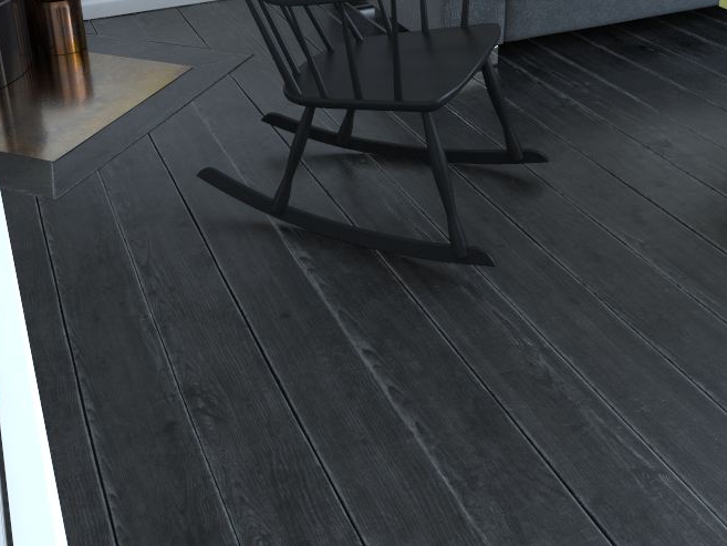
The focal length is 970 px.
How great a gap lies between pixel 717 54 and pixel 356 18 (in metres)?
1.27

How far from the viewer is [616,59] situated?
10.4 feet

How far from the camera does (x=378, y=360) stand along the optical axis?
191cm

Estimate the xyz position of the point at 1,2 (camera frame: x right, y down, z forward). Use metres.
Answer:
(-1.16, -0.85, 2.97)

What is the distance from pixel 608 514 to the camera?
5.26ft

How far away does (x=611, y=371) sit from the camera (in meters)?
1.88

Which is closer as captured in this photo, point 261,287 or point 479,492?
point 479,492

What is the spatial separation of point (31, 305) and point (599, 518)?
1.20 meters

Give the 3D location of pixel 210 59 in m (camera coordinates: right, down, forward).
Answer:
(-0.52, -0.72, 3.25)

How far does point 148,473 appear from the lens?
167cm

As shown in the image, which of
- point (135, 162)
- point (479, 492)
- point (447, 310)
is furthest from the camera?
point (135, 162)

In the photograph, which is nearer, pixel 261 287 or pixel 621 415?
pixel 621 415

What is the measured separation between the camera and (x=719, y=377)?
6.12 ft

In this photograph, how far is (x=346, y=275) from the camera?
7.05 ft

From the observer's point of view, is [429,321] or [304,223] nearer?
[429,321]

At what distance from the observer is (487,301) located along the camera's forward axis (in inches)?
81.2

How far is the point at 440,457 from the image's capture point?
170 centimetres

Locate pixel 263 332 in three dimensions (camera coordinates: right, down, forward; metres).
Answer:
(-0.20, 0.12, 1.98)

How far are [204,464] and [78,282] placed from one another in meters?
0.64

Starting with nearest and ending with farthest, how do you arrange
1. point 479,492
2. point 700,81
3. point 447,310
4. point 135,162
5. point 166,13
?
1. point 479,492
2. point 447,310
3. point 135,162
4. point 700,81
5. point 166,13

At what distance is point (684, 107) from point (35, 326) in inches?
74.7

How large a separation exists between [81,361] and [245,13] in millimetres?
2103

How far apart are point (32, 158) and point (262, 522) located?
57.7 inches
